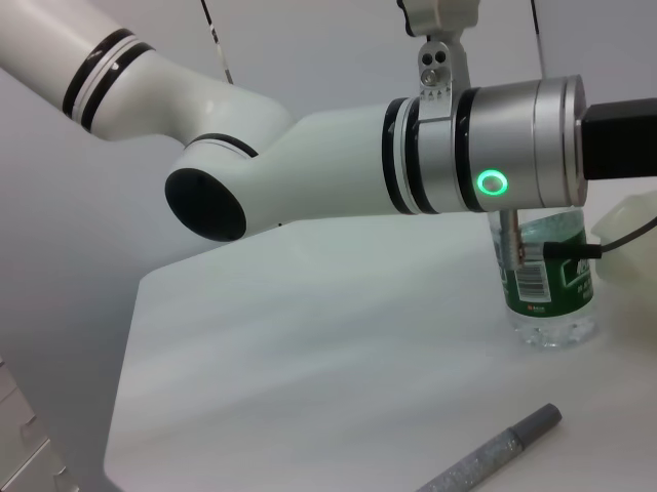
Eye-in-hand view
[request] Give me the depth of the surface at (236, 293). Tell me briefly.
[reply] I'd estimate 67.6 centimetres.
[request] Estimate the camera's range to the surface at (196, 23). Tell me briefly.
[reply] That's 74.8 centimetres.
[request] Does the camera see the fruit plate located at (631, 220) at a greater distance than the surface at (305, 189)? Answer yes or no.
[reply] yes
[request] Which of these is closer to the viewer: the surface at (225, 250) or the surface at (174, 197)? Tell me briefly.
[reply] Should be the surface at (174, 197).
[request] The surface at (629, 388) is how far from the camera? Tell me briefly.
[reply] Estimated at 38.1 centimetres.
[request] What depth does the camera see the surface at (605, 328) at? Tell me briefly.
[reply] Roughly 44.3 centimetres from the viewpoint.
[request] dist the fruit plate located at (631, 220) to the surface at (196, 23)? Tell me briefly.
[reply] That's roughly 53.8 centimetres.
